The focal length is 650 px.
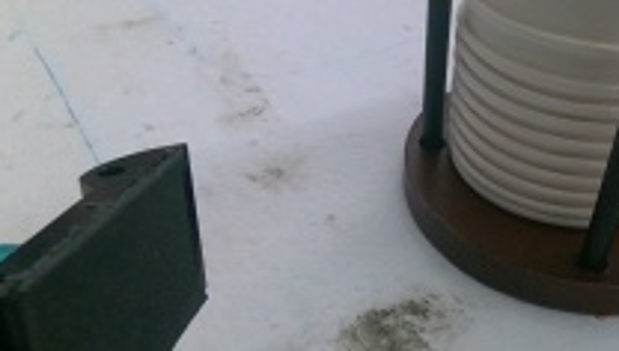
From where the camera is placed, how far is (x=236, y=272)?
0.18m

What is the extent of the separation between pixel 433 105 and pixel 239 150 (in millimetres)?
69

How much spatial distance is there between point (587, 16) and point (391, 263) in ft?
0.27

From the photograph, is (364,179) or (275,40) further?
(275,40)

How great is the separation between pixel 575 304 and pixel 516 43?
68mm

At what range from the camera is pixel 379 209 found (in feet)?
0.65

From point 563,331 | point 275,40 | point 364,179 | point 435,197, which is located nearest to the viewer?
point 563,331

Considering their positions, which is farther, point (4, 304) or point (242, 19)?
point (242, 19)

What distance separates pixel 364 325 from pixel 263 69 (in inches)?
5.46

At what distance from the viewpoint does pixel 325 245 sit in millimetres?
186

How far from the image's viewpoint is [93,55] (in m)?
0.28

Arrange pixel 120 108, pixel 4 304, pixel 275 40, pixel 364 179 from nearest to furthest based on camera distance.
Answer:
pixel 4 304, pixel 364 179, pixel 120 108, pixel 275 40

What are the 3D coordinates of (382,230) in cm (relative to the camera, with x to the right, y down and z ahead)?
(2.2, 1.6, 18.8)

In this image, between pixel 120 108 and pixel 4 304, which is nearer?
pixel 4 304

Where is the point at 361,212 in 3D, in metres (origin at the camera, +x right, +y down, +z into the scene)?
(0.016, 0.011, 0.196)

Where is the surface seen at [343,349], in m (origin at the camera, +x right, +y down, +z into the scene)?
(0.009, 0.042, 0.156)

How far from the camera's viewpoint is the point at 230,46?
0.29 metres

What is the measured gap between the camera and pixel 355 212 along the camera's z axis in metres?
0.20

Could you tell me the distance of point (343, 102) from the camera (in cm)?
24.8

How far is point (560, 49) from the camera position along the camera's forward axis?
14.3 centimetres

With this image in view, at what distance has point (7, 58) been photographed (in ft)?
0.94

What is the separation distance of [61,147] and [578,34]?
0.17 metres

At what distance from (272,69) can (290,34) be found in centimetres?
3.4
